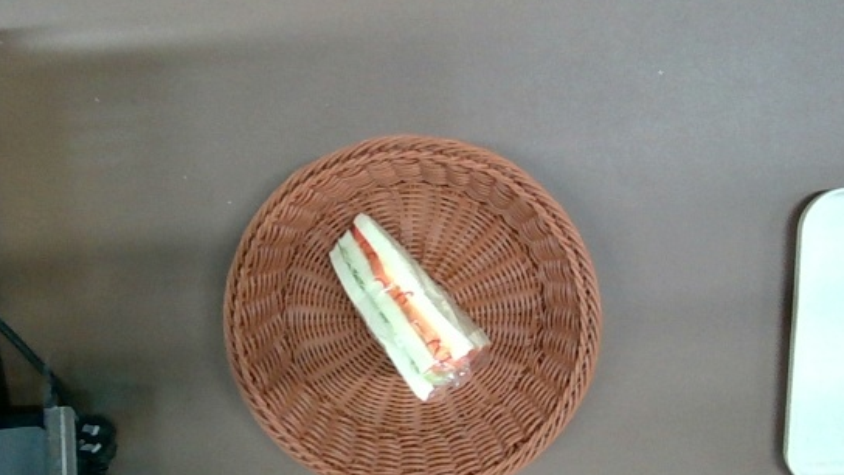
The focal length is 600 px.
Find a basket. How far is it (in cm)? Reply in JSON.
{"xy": [477, 221], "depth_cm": 49.2}
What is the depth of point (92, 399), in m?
0.539
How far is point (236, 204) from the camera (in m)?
0.510
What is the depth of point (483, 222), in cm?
49.4
